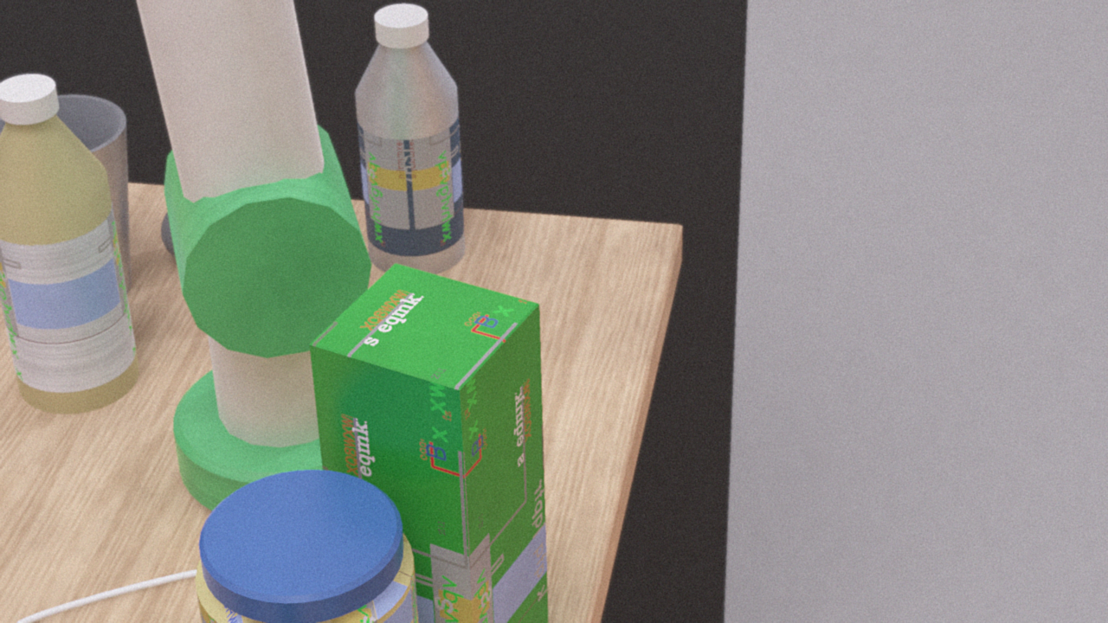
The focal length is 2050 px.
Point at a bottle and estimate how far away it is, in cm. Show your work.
Position in the image: (409, 148)
Endpoints: (359, 143), (459, 136)
Size in pixels = √((459 − 359)² + (143 − 136)²) = 100 px
Actual size ≈ 5.8 cm
Distance from the camera = focal length × actual size ÷ size in pixels = 2050 × 5.8 ÷ 100 = 118.9 cm
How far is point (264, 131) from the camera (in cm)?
94.2
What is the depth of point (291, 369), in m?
1.018
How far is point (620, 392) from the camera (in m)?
1.134
